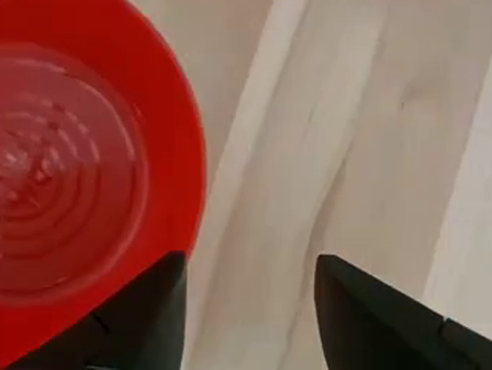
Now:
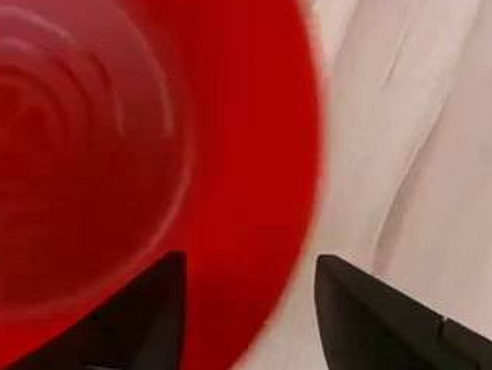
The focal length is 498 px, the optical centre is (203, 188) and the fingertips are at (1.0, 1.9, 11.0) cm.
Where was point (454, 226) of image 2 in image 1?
[365, 237]
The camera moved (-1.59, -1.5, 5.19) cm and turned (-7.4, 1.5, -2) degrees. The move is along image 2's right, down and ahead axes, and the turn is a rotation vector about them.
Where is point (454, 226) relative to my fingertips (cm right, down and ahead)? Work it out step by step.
In image 1: (365, 237)
Lens distortion: small
Corrected for the turn = (365, 237) rotated by (7.4, -1.5, 2) degrees = (349, 178)
Parallax in x = 349 − 454 = -105 px
Pixels from centre = 349 − 203 = 146 px
Depth = (focal length × move right − pixels from centre × move ahead) / parallax = (498 × (-1.59) − 146 × 5.19) / (-105) = (-791.82 − 757.74) / (-105) = -1549.56 / (-105) = 14.8 cm
Right of the camera = (x − centre x) × depth / focal length = (454 − 203) × 14.8 / 498 = 7.5 cm
Down from the camera = (y − centre y) × depth / focal length = (226 − 188) × 14.8 / 498 = 1.1 cm
Offset = (right, down, depth) − fingertips = (7.5, 1.1, 14.8) − (1.0, 1.9, 11.0) = (6.5, -0.8, 3.8) cm
Would the fingertips close on that exact spot? no
